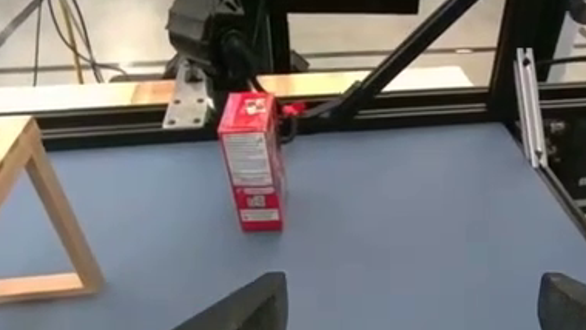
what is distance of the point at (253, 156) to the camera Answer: ~18.0 inches
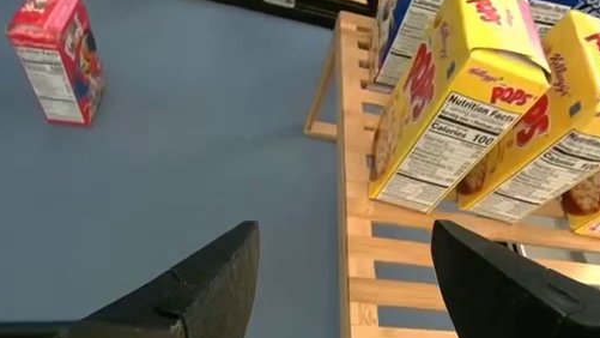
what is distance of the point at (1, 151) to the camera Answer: ~16.0 inches
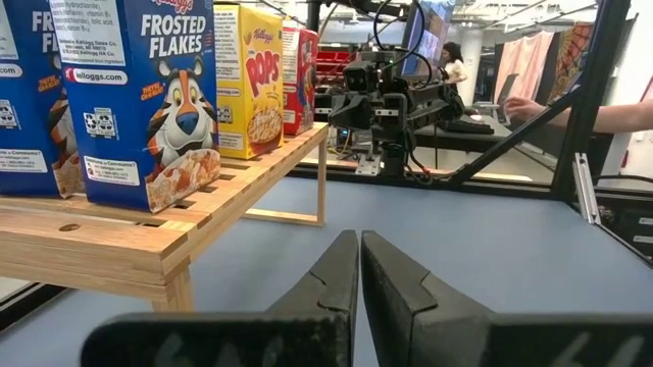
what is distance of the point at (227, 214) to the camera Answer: ~7.8 inches
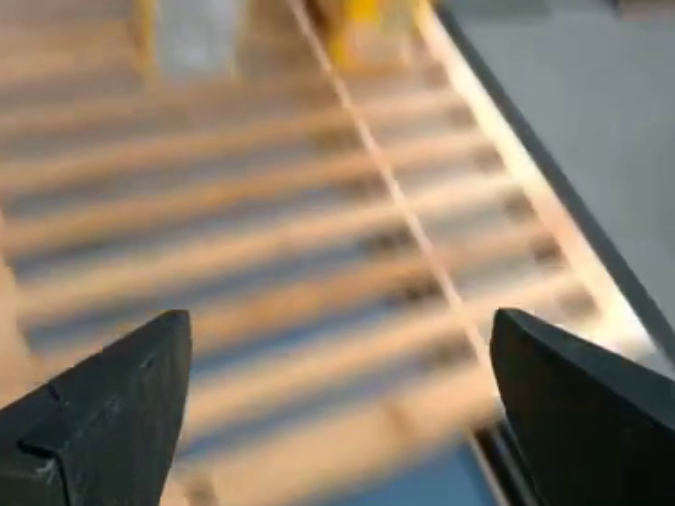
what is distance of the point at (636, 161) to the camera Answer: ~76.5 inches
